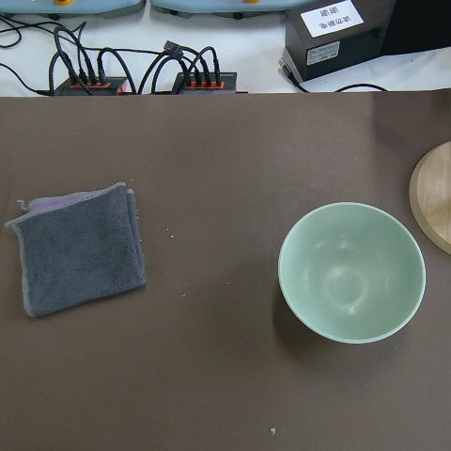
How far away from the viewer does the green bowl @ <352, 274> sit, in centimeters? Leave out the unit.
44.2
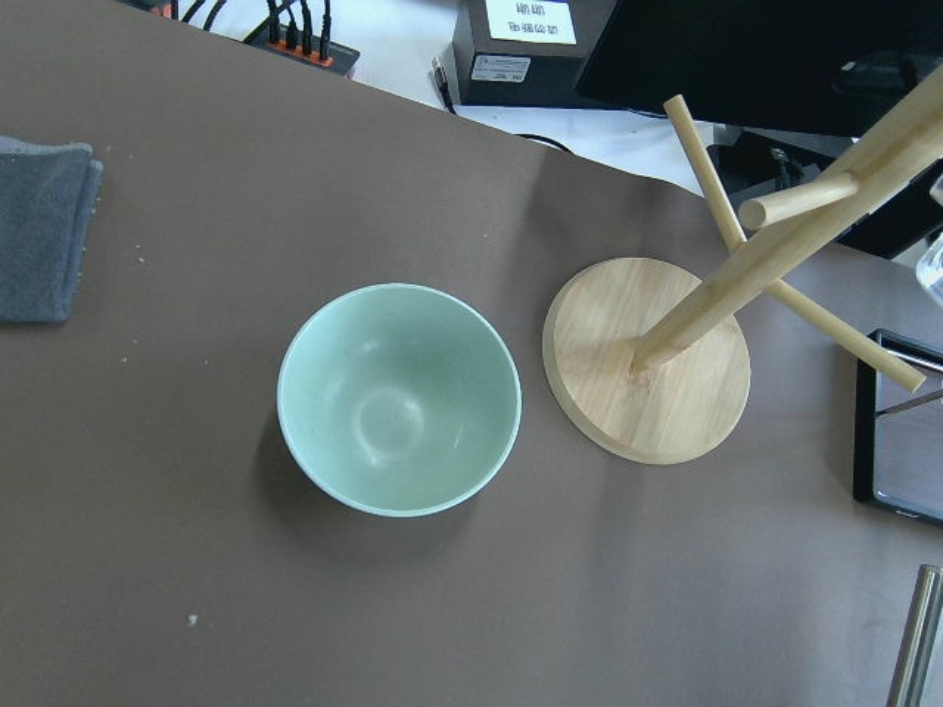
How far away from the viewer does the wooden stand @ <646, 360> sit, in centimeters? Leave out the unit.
45.1
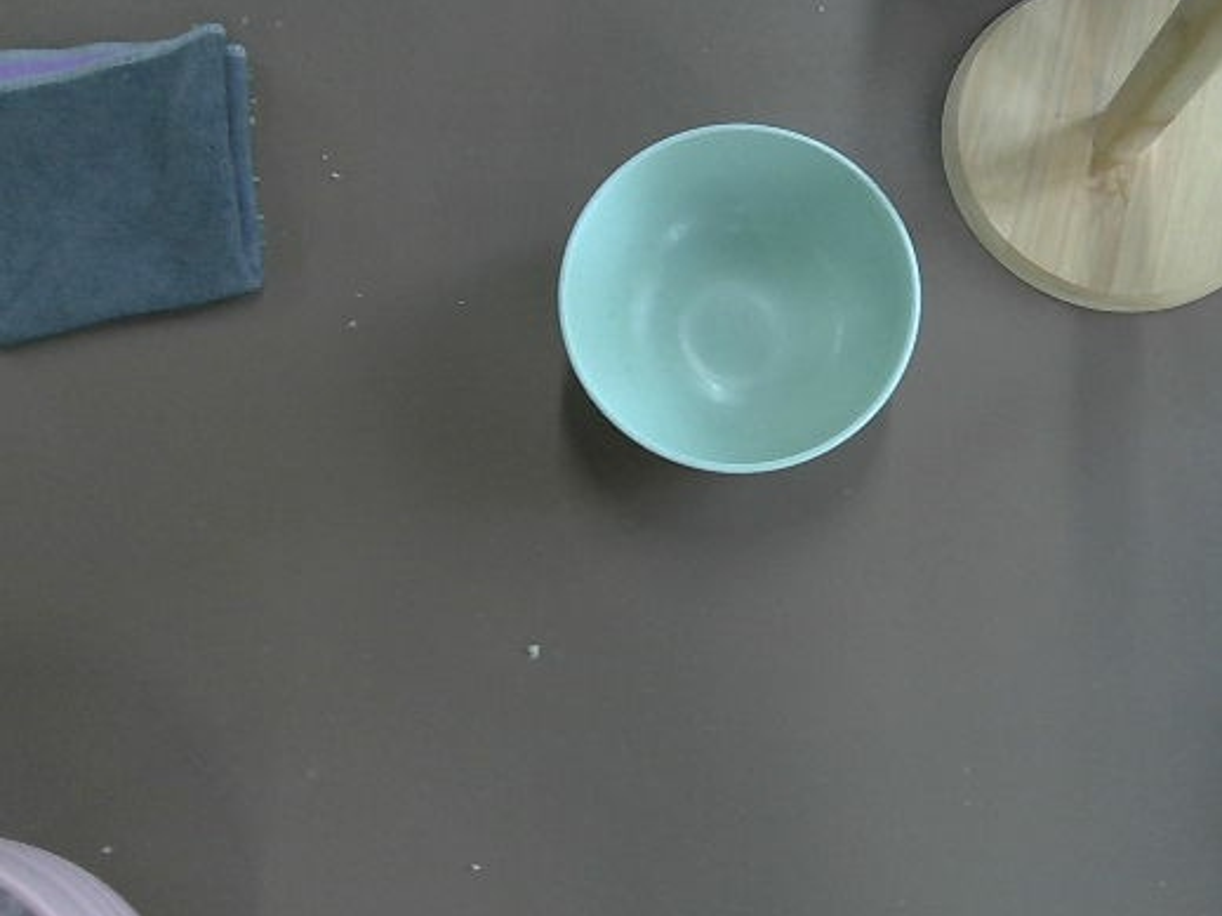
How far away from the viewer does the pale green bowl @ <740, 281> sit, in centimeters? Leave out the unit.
45.0
